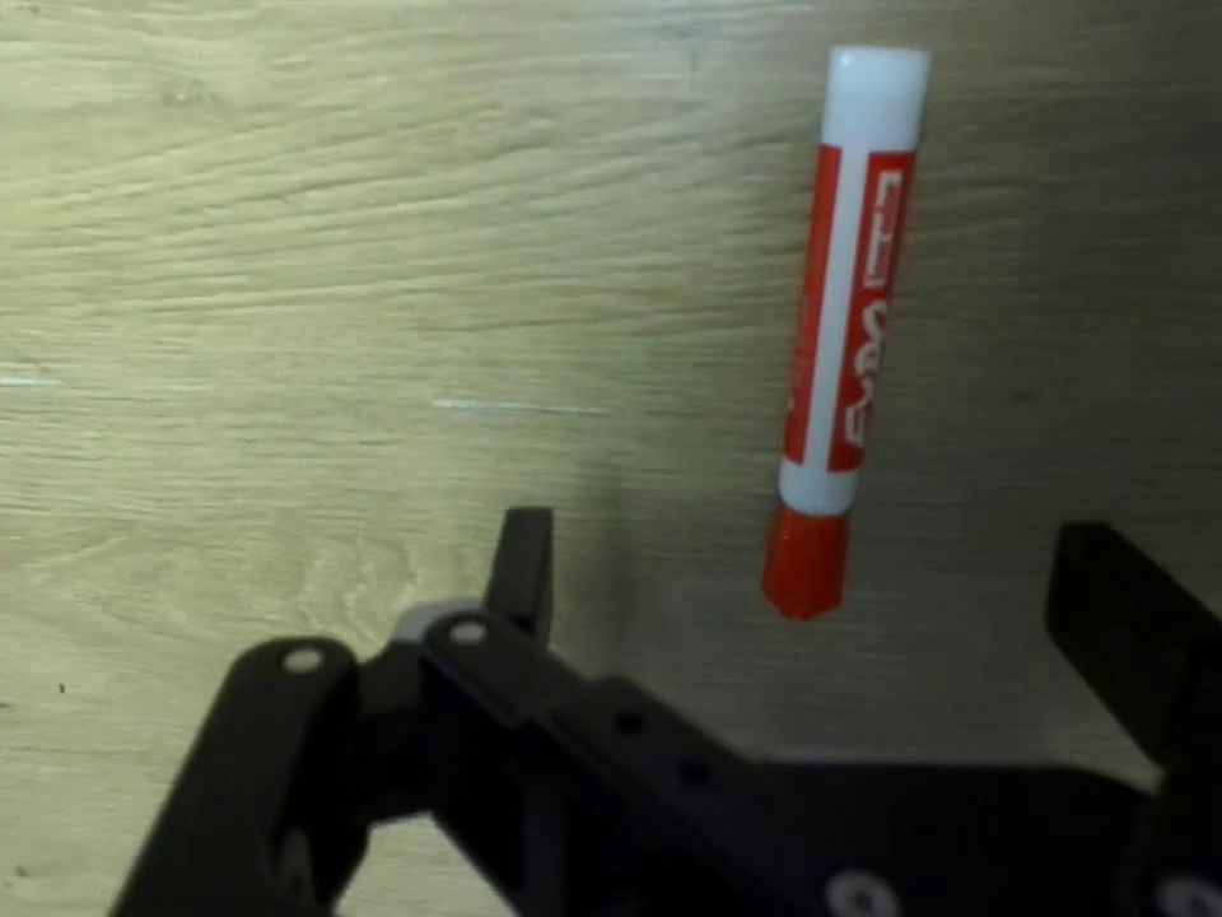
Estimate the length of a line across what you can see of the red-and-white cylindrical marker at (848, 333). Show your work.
Physical span ~ 1.7 cm
Edge pixels: (798, 326), (884, 338)
Apparent span = sqrt((884 - 798)**2 + (338 - 326)**2) = 87 px
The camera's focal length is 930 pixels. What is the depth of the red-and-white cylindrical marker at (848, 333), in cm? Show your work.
Distance = focal length * physical span / apparent span = 930 * 1.7 / 87 = 18.2 cm
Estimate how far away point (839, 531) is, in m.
0.21
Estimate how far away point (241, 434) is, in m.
0.24
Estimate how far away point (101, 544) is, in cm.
25.6
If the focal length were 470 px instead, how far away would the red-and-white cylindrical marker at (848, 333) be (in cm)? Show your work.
Distance = focal length * physical span / apparent span = 470 * 1.7 / 87 = 9.2 cm
